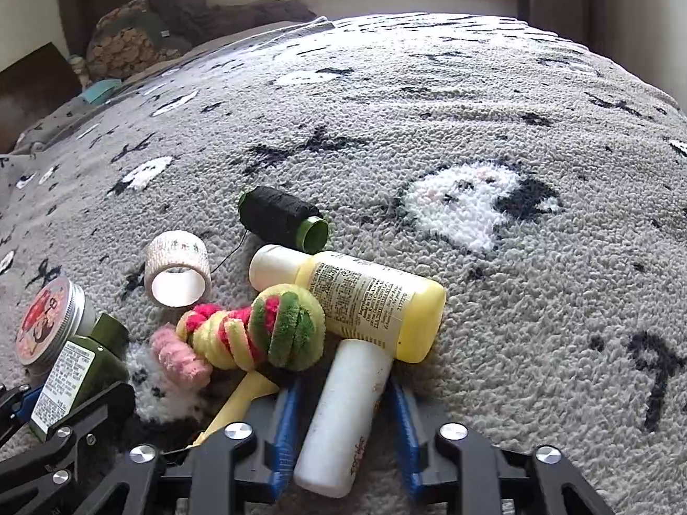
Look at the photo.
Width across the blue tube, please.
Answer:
not visible
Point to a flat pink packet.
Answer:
no flat pink packet in this image
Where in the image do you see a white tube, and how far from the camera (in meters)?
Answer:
(343, 420), 0.093 metres
